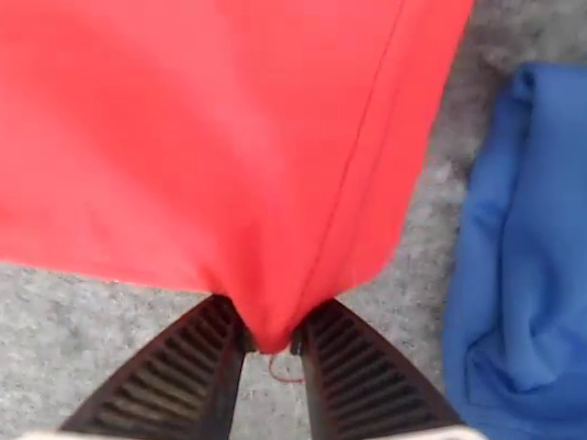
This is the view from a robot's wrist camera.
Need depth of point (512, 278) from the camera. Around 17.5 cm.
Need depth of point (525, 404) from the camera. Around 19.5 cm.
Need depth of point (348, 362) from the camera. Around 10.1 cm.
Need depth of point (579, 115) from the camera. Around 13.8 cm.
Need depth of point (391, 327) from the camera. Around 20.9 cm.
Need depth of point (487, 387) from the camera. Around 19.4 cm.
